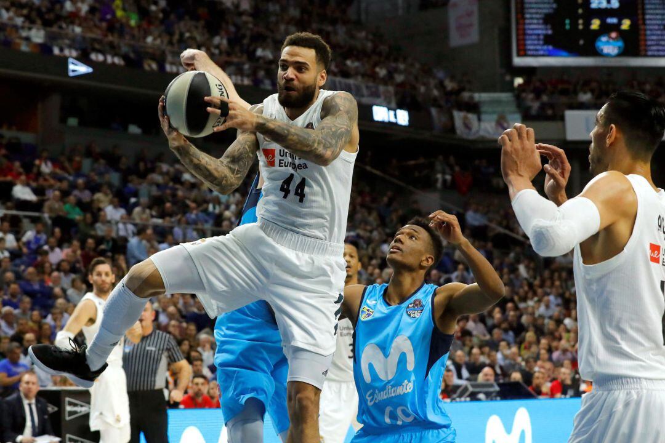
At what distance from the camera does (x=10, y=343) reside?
1014 centimetres

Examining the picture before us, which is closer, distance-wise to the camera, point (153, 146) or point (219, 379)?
point (219, 379)

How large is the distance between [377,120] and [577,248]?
63.6 ft

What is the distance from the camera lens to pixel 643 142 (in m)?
3.37

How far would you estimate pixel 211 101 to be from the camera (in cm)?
374

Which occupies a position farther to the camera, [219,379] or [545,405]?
[545,405]

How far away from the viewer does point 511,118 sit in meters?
24.5

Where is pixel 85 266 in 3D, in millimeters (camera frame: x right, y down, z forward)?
(-4055, 732, 13672)

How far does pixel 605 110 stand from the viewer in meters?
3.40

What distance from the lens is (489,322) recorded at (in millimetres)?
17125

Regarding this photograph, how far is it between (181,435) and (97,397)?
34.6 inches

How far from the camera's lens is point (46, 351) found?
14.3ft

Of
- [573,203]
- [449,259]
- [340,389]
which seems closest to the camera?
[573,203]

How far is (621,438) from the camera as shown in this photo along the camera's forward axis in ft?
10.3

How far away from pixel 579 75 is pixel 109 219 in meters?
17.9

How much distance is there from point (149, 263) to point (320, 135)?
110 cm

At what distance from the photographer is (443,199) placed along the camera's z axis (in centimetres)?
2536

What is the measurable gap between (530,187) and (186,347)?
29.6 ft

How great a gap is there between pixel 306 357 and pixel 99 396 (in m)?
4.21

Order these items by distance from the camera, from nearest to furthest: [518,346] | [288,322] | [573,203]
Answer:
[573,203] → [288,322] → [518,346]

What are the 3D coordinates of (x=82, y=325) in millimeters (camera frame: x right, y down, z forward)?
(-2257, 941, 7516)

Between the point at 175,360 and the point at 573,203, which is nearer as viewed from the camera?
the point at 573,203

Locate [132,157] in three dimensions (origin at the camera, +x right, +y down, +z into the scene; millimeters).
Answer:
(-4967, -1584, 20719)
